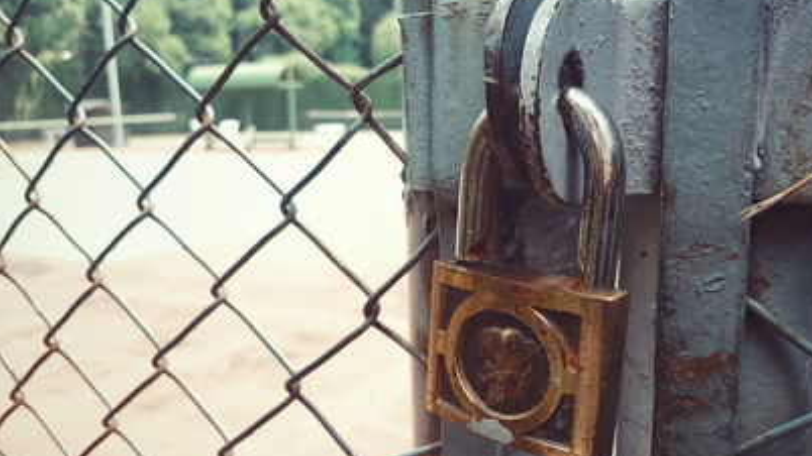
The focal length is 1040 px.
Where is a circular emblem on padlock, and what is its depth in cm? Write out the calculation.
Location: (505, 362)
Opposite edges: (469, 297), (542, 422)
Span in the image = √((542 - 469)² + (422 - 297)²) = 145 px
Actual span ≈ 3.9 cm
Depth = focal length × actual span / span in the image = 1040 × 3.9 / 145 = 28.0 cm
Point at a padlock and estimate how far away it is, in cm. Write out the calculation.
Location: (532, 315)
Opposite edges: (520, 448), (572, 89)
Span in the image = √((572 - 520)² + (448 - 89)²) = 363 px
Actual span ≈ 9.6 cm
Depth = focal length × actual span / span in the image = 1040 × 9.6 / 363 = 27.5 cm
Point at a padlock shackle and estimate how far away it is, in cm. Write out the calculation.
Location: (596, 186)
Opposite edges: (584, 91), (606, 287)
Span in the image = √((606 - 584)² + (287 - 91)²) = 197 px
Actual span ≈ 5.0 cm
Depth = focal length × actual span / span in the image = 1040 × 5.0 / 197 = 26.4 cm
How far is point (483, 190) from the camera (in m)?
0.290
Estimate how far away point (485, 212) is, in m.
0.293
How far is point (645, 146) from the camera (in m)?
0.276
